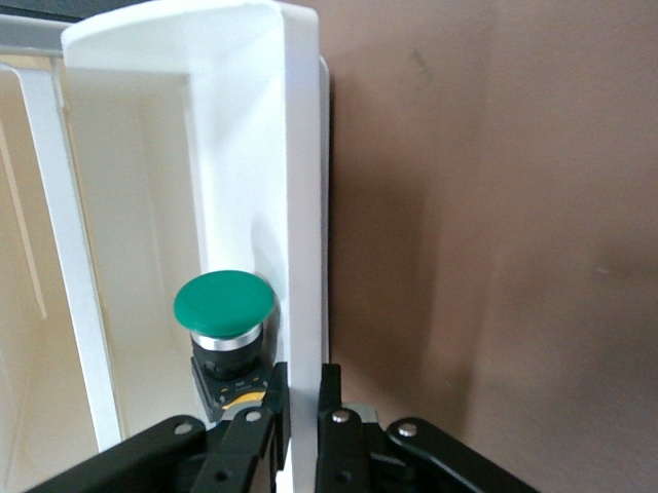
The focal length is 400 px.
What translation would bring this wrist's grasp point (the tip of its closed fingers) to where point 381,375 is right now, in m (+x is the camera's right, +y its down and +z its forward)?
(0.042, 0.017, 0.088)

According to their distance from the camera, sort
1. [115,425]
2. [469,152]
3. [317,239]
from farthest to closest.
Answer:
[115,425], [469,152], [317,239]

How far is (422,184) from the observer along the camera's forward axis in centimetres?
20.0

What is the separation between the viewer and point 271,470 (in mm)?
117

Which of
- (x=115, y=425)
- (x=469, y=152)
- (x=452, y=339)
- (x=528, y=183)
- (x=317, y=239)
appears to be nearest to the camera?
(x=317, y=239)

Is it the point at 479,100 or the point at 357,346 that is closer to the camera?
the point at 479,100

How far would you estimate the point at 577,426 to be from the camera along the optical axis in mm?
146

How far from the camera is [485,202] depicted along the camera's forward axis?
169 millimetres

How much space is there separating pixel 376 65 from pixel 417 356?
162 mm

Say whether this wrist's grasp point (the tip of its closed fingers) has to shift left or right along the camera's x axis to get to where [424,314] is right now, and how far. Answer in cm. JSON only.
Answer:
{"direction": "right", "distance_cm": 5.9}

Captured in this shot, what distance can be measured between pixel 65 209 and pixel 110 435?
0.453 feet

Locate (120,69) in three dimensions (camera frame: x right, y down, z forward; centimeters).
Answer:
(-10.6, -9.1, 19.8)

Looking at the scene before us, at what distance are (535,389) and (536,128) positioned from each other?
10.2cm

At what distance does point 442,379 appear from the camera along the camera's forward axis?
0.205 metres

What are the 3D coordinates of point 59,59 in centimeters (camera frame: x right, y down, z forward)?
(-12.8, -9.0, 18.5)

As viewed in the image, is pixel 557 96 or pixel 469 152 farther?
pixel 469 152

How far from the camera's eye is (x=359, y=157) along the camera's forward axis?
0.243 meters

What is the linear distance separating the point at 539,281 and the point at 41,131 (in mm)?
228

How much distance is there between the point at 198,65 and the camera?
0.189 m

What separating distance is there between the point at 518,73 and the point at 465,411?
152 millimetres

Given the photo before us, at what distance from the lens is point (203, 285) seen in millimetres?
158

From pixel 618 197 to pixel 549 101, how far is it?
0.136 ft

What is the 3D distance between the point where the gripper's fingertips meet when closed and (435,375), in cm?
7.9

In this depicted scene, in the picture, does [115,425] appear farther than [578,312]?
Yes

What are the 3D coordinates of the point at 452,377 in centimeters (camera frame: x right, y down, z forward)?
(6.0, 6.3, 19.8)

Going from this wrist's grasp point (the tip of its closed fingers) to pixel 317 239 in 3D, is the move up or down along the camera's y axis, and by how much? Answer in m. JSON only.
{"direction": "up", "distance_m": 0.066}

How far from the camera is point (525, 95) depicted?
0.147 metres
